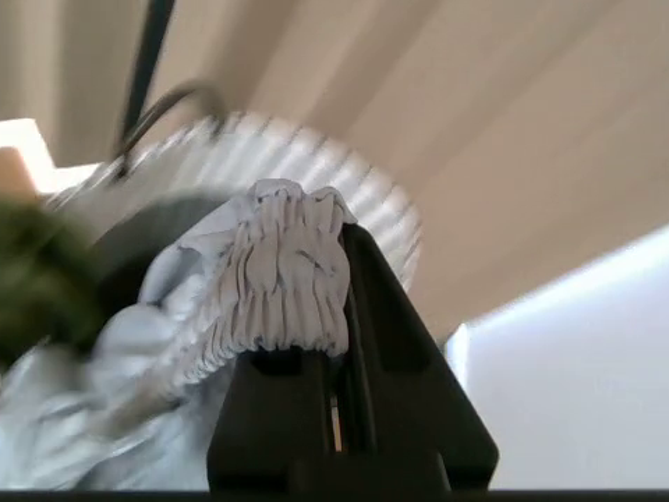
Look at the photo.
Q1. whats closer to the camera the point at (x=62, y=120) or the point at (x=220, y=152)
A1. point at (x=220, y=152)

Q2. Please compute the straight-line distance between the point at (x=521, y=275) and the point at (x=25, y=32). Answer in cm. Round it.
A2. 97

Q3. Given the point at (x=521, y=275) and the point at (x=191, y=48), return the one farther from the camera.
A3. point at (x=521, y=275)

